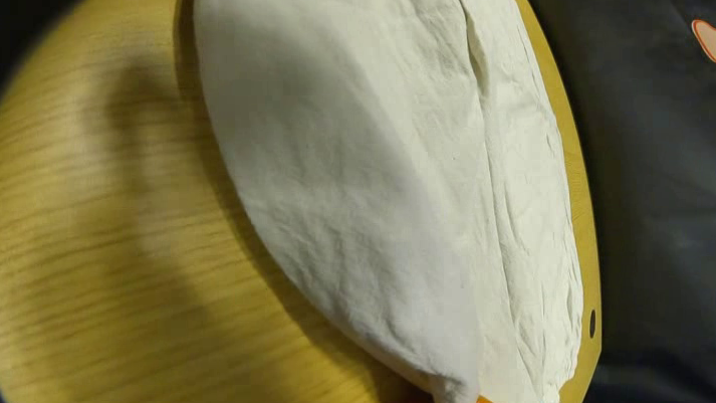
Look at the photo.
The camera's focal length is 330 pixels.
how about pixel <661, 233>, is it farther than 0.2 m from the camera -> Yes.
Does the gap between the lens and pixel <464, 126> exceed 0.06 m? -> Yes.
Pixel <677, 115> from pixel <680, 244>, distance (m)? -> 0.304
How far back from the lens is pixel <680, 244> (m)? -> 0.377
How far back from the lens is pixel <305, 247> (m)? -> 0.088
